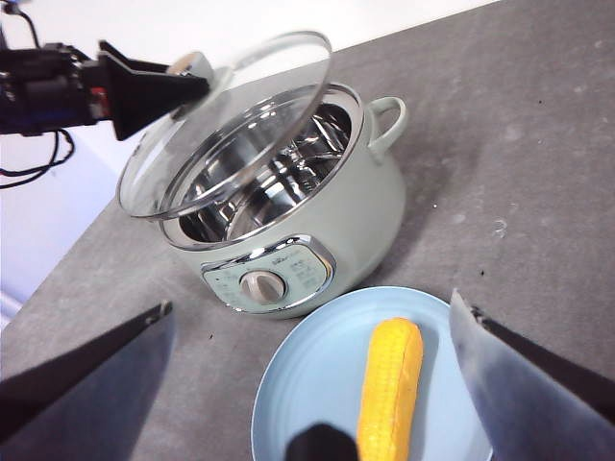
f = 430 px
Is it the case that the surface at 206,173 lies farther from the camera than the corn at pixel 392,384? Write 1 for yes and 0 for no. 1
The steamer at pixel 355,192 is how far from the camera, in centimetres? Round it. Close to 37 cm.
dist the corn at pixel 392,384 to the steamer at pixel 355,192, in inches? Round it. Somewhere around 6 in.
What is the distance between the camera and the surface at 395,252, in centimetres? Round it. Roughly 45 cm.
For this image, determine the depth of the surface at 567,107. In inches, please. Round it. Roughly 18 in.
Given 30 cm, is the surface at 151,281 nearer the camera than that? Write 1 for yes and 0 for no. 0
